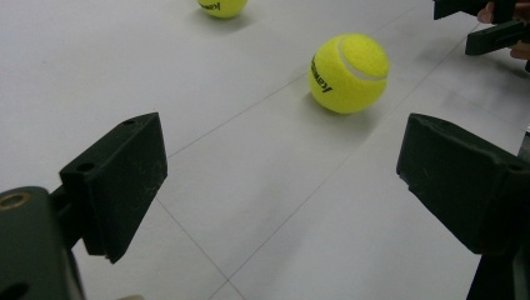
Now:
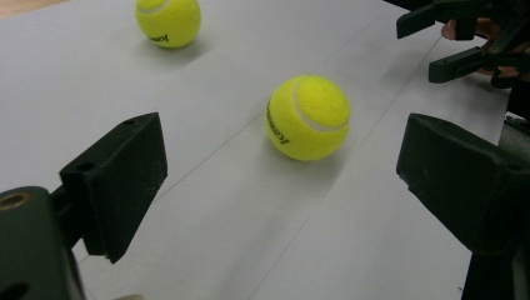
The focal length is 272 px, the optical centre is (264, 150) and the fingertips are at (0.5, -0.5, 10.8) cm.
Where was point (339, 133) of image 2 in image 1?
[378, 84]
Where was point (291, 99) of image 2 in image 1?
[337, 50]
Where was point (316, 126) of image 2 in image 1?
[358, 74]
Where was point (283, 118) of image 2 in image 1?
[327, 66]
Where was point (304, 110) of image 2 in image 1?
[348, 59]
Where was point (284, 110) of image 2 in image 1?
[329, 59]
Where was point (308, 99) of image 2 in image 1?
[352, 49]
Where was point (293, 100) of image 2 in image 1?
[338, 51]
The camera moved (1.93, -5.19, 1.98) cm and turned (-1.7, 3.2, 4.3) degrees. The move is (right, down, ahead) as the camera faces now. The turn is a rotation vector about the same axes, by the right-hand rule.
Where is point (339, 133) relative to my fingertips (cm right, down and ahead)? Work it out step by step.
Match in image 1: (378, 84)
Lens distortion: small
With the camera's turn undone = (378, 84) rotated by (1.7, -3.2, -4.3) degrees = (356, 69)
Parallax in y = 69 - 133 = -64 px
Pixels from centre = 69 - 150 = -81 px
Depth = (focal length × move down - pixels from centre × move ahead) / parallax = (272 × (-5.19) - (-81) × 1.98) / (-64) = (-1411.68 - (-160.38)) / (-64) = -1251.3 / (-64) = 19.6 cm
Right of the camera = (x - centre x) × depth / focal length = (339 - 264) × 19.6 / 272 = 5.4 cm
Down from the camera = (y - centre y) × depth / focal length = (133 - 150) × 19.6 / 272 = -1.2 cm
From the fingertips = (right, down, depth) - fingertips = (5.4, -1.2, 19.6) - (0.5, -0.5, 10.8) = (4.9, -0.7, 8.8) cm
Between the fingers? no
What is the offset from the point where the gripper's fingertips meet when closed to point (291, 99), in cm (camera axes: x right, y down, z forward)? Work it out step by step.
Match in image 1: (337, 50)
Lens distortion: small
With the camera's turn undone = (337, 50) rotated by (1.7, -3.2, -4.3) degrees = (314, 37)
Parallax in y = 37 - 99 = -62 px
Pixels from centre = 37 - 150 = -113 px
Depth = (focal length × move down - pixels from centre × move ahead) / parallax = (272 × (-5.19) - (-113) × 1.98) / (-62) = (-1411.68 - (-223.74)) / (-62) = -1187.94 / (-62) = 19.2 cm
Right of the camera = (x - centre x) × depth / focal length = (291 - 264) × 19.2 / 272 = 1.9 cm
Down from the camera = (y - centre y) × depth / focal length = (99 - 150) × 19.2 / 272 = -3.6 cm
From the fingertips = (right, down, depth) - fingertips = (1.9, -3.6, 19.2) - (0.5, -0.5, 10.8) = (1.4, -3.1, 8.4) cm
Between the fingers? no
